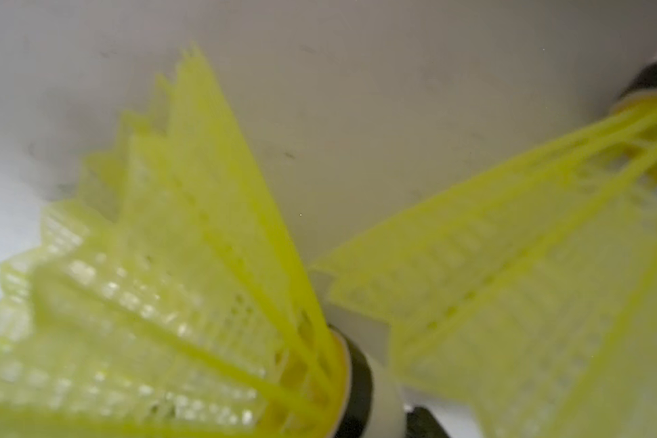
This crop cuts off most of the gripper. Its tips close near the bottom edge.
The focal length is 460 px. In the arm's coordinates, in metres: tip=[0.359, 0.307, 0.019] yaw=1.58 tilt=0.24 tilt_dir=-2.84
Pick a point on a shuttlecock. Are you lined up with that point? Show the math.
Shuttlecock: at (186, 394)
Where the gripper would land: (282, 397)
Offset right in the picture ≈ -0.014 m
Offset up in the picture ≈ 0.024 m
Picture right, in the arm's axes = (cos(yaw), sin(yaw)) = (cos(1.58), sin(1.58)) = (-0.009, 1.000)
Picture up, in the arm's axes = (-sin(yaw), cos(yaw)) = (-1.000, -0.009)
Move = offset right × picture right + offset up × picture up = -0.014 × (-0.009, 1.000) + 0.024 × (-1.000, -0.009) = (-0.024, -0.014) m
New position = tip + move = (0.359, 0.307) + (-0.024, -0.014) = (0.335, 0.293) m
Distance to move = √((-0.024)² + (-0.014)²) = 0.028 m
Lined up (within 0.02 m)? 0.028 ≥ 0.02, so no
